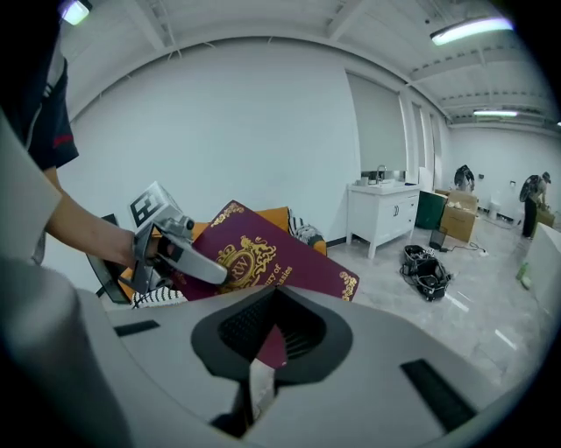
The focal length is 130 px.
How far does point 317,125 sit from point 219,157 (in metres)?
1.080

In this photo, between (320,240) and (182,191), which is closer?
(320,240)

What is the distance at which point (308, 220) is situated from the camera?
60.49 inches

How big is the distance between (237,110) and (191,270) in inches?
56.82

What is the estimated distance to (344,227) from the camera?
5.552 ft

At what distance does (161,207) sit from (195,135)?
1315mm

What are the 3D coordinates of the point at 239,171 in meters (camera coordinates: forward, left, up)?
(1.208, 0.371, 0.484)

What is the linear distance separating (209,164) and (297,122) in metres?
0.975

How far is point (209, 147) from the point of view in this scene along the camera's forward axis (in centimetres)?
106.7

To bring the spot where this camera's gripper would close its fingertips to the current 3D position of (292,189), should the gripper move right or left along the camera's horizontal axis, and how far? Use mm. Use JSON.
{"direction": "right", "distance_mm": 159}

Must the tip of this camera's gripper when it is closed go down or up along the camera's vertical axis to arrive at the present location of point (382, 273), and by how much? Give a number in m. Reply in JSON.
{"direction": "down", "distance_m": 0.472}

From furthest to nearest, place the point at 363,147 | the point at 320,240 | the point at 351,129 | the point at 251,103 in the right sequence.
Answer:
1. the point at 363,147
2. the point at 351,129
3. the point at 251,103
4. the point at 320,240

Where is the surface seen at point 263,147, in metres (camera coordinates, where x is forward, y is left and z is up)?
(1.182, 0.142, 0.725)

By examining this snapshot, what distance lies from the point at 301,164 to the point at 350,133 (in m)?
0.789

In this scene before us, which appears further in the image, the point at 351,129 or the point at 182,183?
the point at 351,129

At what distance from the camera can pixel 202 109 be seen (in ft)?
3.036

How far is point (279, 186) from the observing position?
52.82 inches

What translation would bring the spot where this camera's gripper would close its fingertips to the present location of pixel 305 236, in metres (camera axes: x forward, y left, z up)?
(0.868, -0.213, -0.059)

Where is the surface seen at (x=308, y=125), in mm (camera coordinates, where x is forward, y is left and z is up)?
(1196, -327, 1019)

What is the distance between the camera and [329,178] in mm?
1429

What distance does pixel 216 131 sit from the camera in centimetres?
103.4

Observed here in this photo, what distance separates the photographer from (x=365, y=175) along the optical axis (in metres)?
1.657

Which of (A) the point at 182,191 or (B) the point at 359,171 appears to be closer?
(A) the point at 182,191

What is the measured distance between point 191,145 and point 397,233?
2.504 m

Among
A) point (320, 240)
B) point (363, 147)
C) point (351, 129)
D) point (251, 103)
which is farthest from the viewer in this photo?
point (363, 147)

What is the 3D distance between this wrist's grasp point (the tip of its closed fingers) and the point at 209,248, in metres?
0.131

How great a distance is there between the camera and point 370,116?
1369 millimetres
